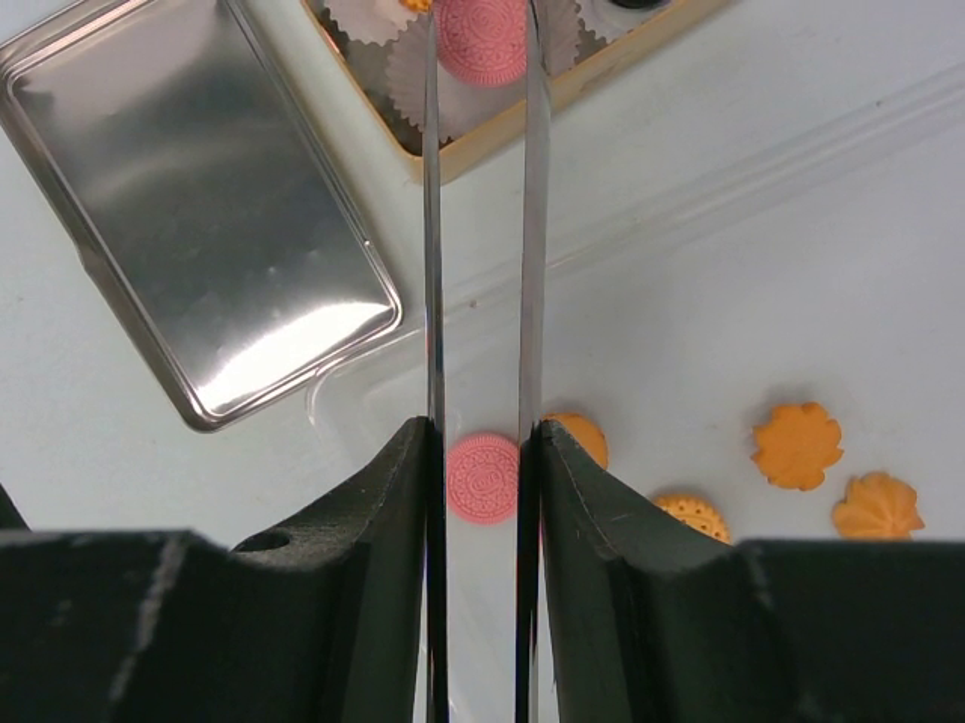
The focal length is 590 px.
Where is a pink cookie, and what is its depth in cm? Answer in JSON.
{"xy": [484, 460], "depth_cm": 28.3}
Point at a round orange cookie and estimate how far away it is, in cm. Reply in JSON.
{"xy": [688, 508], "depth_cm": 28.3}
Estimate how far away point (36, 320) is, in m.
0.28
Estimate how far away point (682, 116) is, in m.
0.28
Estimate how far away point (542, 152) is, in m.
0.27
